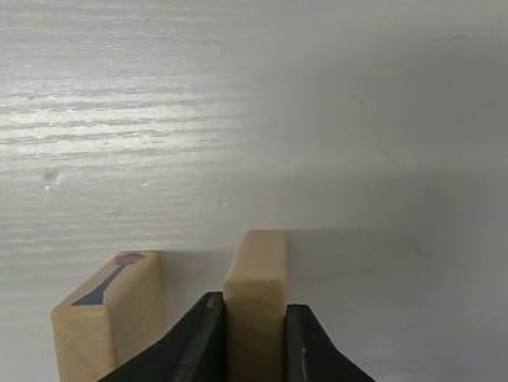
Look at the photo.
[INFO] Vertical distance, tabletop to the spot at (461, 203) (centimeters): 0.0
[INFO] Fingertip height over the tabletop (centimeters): 4.5
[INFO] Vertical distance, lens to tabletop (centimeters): 18.8
